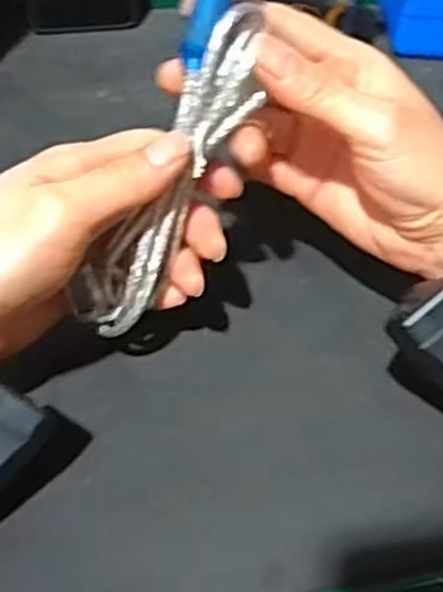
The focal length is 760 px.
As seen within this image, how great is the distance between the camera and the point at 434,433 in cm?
34.3

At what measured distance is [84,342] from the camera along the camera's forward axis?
347 millimetres

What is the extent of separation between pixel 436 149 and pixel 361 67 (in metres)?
0.050

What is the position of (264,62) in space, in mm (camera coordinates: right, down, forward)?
(17, -89, 286)

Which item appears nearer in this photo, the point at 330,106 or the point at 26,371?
the point at 330,106

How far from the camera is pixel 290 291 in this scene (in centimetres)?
39.0

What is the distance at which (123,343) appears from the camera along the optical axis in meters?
0.356

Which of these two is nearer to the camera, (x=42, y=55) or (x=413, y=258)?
(x=413, y=258)

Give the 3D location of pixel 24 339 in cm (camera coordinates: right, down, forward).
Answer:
(-7.7, 1.7, 30.4)

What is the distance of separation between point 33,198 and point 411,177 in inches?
5.69

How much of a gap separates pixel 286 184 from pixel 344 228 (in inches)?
1.34

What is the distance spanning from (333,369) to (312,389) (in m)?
0.014

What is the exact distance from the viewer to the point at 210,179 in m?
0.322

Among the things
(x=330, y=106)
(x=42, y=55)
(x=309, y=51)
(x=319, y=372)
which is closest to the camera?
(x=330, y=106)

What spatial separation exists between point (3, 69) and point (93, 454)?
0.985 ft

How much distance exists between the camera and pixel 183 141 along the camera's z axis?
0.296 m

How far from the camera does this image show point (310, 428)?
35.2cm

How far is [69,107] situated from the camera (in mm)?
501

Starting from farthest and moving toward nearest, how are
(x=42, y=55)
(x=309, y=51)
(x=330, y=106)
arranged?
(x=42, y=55) > (x=309, y=51) > (x=330, y=106)

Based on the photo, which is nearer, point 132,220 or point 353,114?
point 353,114

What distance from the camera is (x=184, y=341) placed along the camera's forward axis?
1.190 ft

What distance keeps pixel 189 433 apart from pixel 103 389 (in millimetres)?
43

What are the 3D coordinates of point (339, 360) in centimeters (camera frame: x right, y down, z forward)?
(5.7, 3.1, 36.5)
